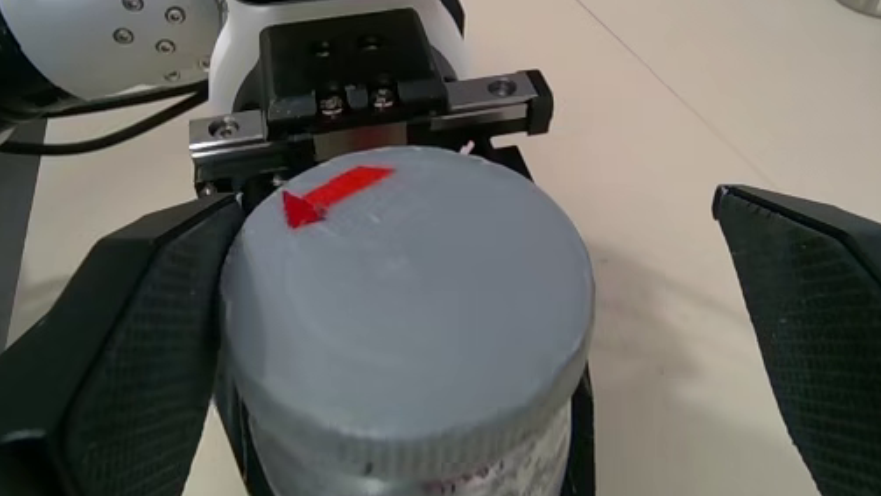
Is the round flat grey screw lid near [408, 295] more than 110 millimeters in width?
no
